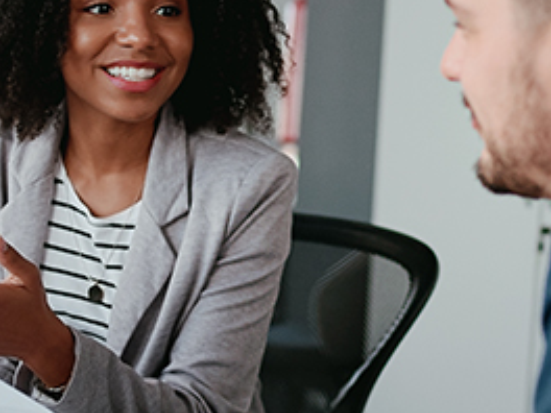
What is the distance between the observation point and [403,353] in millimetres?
4193

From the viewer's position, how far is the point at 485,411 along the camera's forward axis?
3980mm

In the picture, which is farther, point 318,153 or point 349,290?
point 318,153

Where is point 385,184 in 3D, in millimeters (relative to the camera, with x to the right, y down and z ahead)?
(337, -67, 4342)

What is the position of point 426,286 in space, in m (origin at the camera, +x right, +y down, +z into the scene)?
(0.22, 0.12, 2.06)

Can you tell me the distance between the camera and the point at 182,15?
81.9 inches

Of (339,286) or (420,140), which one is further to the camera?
(420,140)

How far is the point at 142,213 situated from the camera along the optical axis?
1.93m

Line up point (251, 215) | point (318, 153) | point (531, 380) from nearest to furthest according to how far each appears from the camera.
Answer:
1. point (251, 215)
2. point (531, 380)
3. point (318, 153)

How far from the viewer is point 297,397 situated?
2203 mm

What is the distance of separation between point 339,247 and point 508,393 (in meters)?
1.86

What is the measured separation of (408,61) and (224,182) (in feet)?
8.02

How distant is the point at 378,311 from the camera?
2081 millimetres

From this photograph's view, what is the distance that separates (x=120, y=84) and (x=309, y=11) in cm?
287

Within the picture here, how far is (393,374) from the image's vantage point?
13.9 feet

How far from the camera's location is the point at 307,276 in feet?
7.33

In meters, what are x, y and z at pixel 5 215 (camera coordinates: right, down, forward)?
(-0.38, 0.01, 2.02)

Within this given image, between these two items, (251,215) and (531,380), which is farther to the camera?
(531,380)

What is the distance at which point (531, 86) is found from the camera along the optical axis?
3.21ft

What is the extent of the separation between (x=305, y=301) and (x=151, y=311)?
367 millimetres

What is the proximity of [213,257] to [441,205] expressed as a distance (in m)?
2.34

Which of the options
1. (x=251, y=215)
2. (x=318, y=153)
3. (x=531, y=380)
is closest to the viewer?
(x=251, y=215)

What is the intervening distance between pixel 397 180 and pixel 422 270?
224 cm
